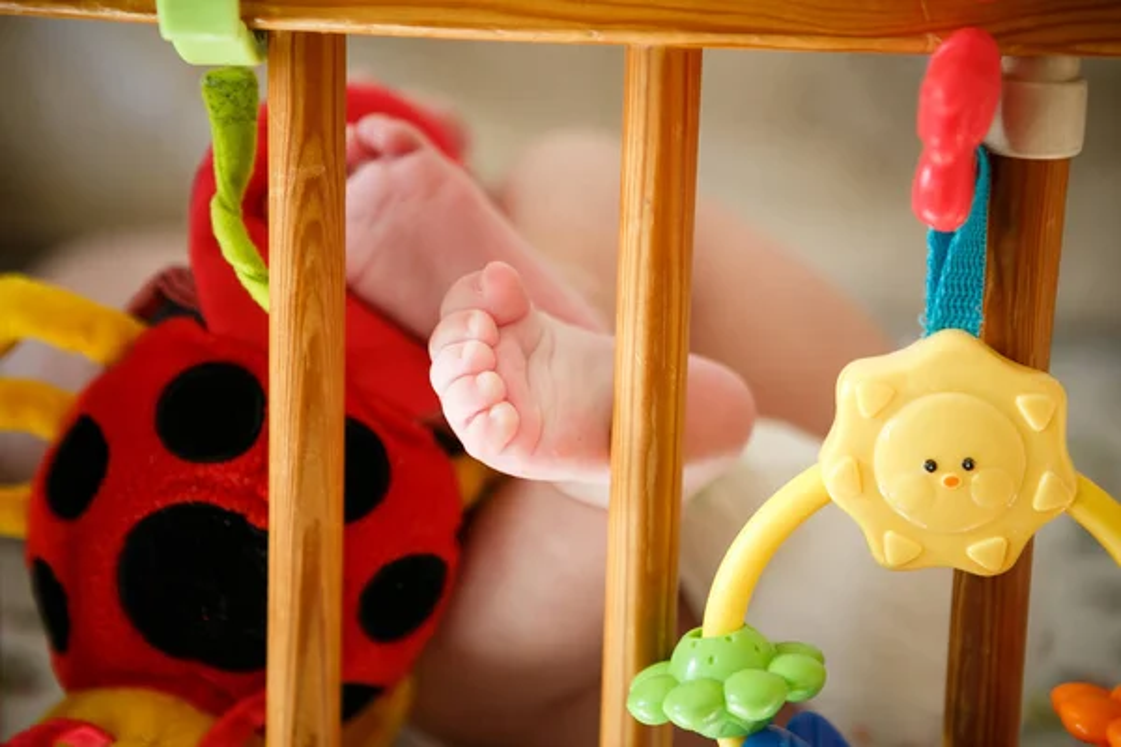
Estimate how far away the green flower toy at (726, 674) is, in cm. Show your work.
Edge pixels: (628, 709), (822, 654)
Real span ≈ 4.7 cm
Span in pixels = √((822 - 628)² + (709 - 654)²) = 202 px
Focal length ≈ 2990 px
Depth = focal length · real span / span in pixels = 2990 · 4.7 / 202 = 69.6 cm
